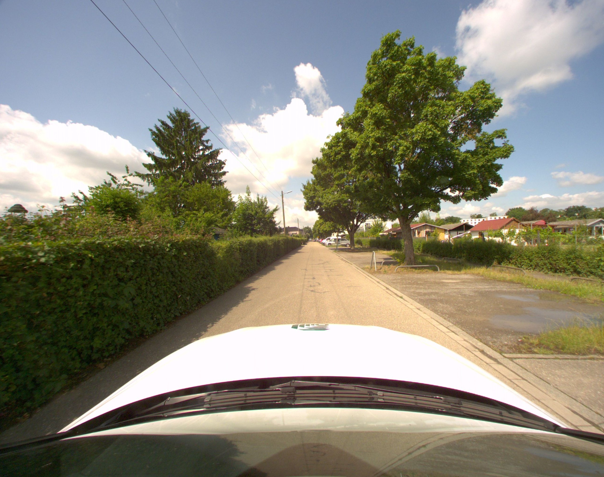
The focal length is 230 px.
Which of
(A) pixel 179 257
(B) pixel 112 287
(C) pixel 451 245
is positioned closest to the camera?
(B) pixel 112 287

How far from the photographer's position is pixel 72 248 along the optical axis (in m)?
2.71

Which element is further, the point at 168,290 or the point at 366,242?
the point at 366,242

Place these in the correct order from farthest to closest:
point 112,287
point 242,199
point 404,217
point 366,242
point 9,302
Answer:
1. point 366,242
2. point 242,199
3. point 404,217
4. point 112,287
5. point 9,302

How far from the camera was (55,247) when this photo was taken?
2598 mm

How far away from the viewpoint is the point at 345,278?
27.9 ft

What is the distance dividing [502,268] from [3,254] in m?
12.7

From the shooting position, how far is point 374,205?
9.72 meters

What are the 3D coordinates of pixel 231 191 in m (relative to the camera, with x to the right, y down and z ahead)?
(-7.70, -5.13, 25.15)

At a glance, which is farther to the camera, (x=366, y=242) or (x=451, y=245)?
(x=366, y=242)

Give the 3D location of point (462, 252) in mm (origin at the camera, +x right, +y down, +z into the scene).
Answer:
(9727, 810, 13575)

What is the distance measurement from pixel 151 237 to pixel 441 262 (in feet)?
42.0

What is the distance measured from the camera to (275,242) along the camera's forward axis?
56.4ft

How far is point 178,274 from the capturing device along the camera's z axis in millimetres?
4557

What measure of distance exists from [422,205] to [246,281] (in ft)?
23.4

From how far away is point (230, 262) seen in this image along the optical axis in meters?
7.90

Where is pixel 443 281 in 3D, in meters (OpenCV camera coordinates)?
(4.73, 1.42, 7.53)

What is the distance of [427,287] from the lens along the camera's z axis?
6.86 meters

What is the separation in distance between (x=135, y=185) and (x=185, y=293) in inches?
693

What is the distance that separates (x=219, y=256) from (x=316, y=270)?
5.15 metres

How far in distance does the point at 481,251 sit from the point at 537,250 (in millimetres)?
3126

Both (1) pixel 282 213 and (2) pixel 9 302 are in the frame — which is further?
(1) pixel 282 213

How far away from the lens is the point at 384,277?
866cm
